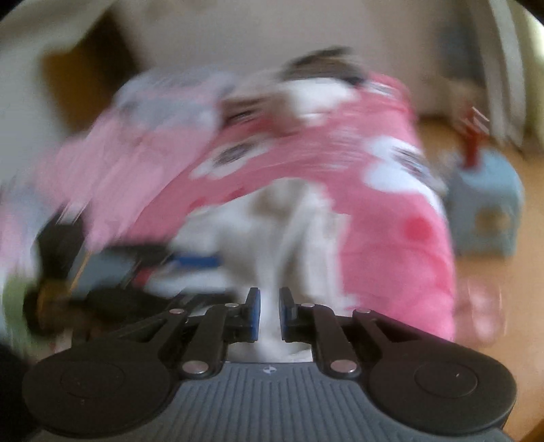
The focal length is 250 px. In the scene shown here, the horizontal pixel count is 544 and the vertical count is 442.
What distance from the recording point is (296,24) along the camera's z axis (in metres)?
1.238

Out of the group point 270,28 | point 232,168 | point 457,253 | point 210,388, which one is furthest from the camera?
point 270,28

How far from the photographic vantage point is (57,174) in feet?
1.864

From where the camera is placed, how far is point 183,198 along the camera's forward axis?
578 millimetres

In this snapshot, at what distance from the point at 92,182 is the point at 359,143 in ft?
2.400

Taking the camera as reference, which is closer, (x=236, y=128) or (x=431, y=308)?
(x=431, y=308)

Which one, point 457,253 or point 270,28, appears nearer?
point 457,253

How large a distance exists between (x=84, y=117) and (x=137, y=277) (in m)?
2.710

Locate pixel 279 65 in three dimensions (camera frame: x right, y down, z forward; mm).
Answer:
(64, -1191, 1499)

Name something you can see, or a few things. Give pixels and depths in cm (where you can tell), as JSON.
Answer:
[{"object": "pale sweatshirt", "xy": [299, 217], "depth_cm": 28.7}, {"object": "blue stool", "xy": [485, 210]}]

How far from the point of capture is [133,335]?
2.70 inches

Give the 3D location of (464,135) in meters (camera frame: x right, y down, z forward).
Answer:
(0.565, -0.294, 0.541)

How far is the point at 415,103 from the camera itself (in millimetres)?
1387

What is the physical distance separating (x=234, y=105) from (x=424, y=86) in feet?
4.411

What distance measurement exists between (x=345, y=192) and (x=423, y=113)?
1644 mm

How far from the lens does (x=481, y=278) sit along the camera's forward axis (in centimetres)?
60.8

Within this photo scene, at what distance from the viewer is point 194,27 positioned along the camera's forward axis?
4.623 ft

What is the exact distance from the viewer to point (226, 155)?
0.687 m
